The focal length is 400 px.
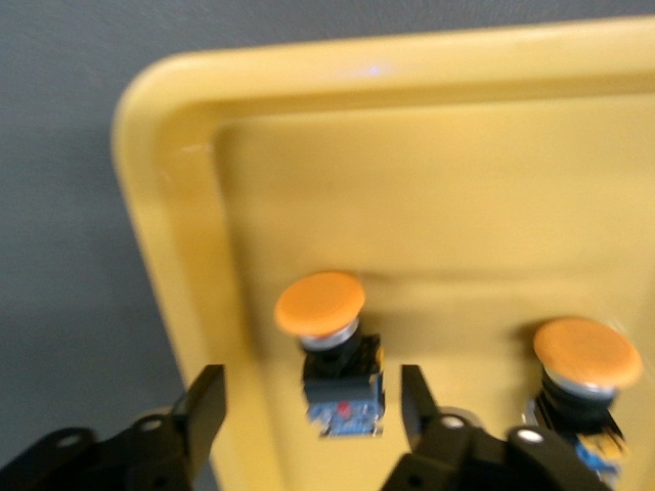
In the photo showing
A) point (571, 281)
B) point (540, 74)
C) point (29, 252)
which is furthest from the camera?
point (29, 252)

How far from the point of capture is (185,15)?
5.95 inches

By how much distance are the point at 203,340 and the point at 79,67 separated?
12.7cm

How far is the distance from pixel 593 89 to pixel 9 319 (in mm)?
316

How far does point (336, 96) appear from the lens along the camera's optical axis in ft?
0.466

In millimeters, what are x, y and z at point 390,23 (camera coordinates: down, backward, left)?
(-82, -144, -22)

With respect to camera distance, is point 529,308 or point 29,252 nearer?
point 529,308

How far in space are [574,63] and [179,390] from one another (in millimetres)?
254

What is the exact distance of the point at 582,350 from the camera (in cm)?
16.9

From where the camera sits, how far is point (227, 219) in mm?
178

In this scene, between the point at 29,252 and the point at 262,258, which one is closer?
the point at 262,258

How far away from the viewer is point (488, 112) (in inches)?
5.98

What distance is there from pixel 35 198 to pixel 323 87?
0.161m

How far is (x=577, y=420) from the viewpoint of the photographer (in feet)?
0.564

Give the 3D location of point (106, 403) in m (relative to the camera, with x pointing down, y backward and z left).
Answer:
(0.103, -0.257, 0.146)

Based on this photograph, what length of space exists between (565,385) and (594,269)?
0.173ft

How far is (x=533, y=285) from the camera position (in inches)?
7.19

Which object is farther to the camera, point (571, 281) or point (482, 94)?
point (571, 281)

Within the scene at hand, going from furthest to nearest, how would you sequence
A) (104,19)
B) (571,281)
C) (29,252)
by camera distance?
(29,252), (571,281), (104,19)

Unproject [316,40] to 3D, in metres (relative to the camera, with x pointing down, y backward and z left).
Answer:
(-0.079, -0.150, 0.005)

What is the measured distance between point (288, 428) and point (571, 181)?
20.2 cm

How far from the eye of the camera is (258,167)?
0.170 m

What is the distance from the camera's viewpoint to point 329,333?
165 millimetres
